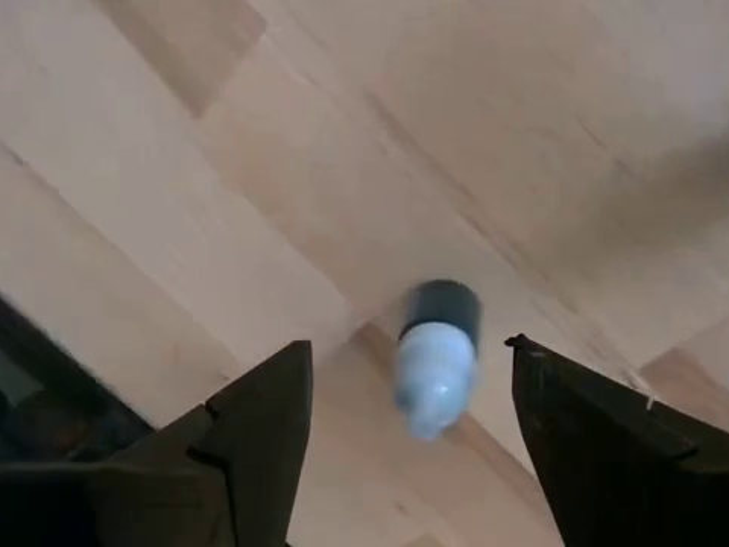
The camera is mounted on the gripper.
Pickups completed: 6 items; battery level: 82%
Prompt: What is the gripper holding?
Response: Nothing

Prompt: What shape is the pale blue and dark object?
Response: It is roughly cylindrical, with a narrower tip at one end.

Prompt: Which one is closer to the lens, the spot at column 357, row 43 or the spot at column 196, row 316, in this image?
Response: the spot at column 357, row 43

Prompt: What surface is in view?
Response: A pale wooden surface

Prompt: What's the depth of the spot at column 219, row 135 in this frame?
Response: 13.1 cm

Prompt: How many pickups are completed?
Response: 6 items

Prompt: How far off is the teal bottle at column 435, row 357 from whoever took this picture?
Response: 10.1 cm

